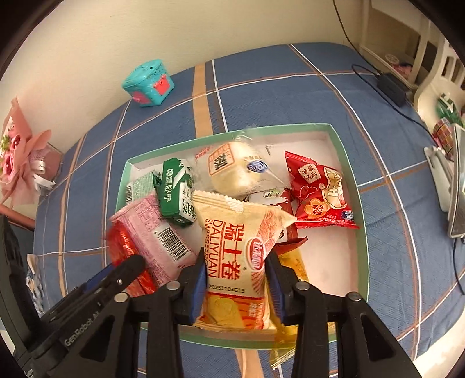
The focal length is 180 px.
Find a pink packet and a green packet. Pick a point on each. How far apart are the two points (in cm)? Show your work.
Pink packet: at (154, 230), depth ~ 16.0 cm
Green packet: at (174, 189), depth ~ 17.6 cm
Difference across the image ~ 4.4 cm
Depth difference = 17.6 - 16.0 = 1.6 cm
Straight-line distance = sqrt(difference across the image**2 + depth difference**2) = sqrt(4.4**2 + 1.6**2) = 4.7 cm
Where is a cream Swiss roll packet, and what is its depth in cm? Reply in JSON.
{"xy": [232, 262], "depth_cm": 9.8}
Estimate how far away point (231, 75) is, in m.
0.277
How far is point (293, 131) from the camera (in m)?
0.192
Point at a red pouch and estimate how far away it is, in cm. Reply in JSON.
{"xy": [320, 195], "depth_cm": 13.8}
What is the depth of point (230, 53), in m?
0.329
